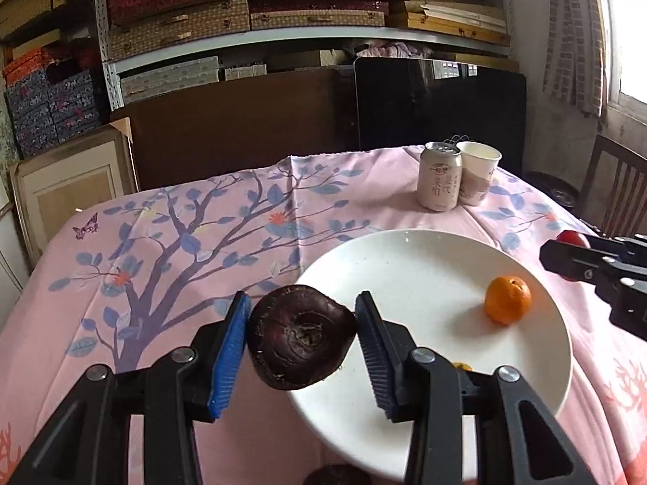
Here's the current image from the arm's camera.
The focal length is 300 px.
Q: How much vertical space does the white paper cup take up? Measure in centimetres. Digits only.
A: 8.2
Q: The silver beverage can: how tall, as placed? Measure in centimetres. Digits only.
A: 8.4
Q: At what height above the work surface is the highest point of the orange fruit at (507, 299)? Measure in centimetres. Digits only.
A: 4.7
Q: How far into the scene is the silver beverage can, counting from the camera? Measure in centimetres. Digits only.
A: 37.0
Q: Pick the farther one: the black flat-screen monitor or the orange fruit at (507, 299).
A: black flat-screen monitor
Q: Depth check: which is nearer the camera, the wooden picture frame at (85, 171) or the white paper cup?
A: white paper cup
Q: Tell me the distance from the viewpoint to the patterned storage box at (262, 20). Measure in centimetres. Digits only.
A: 88.1
